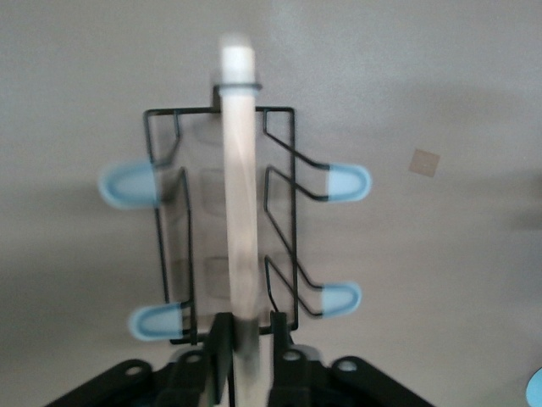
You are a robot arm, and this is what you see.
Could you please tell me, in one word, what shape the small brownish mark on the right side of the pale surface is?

Square

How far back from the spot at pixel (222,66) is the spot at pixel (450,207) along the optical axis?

Around 22.8 cm

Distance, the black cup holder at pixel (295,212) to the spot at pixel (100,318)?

Around 22.4 cm

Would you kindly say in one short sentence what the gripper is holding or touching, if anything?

The gripper's black fingers are positioned on either side of the pale upright pole, and seem to be holding it.

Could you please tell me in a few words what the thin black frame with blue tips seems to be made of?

Bent metal wire

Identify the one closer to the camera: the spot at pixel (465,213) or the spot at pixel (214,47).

The spot at pixel (214,47)

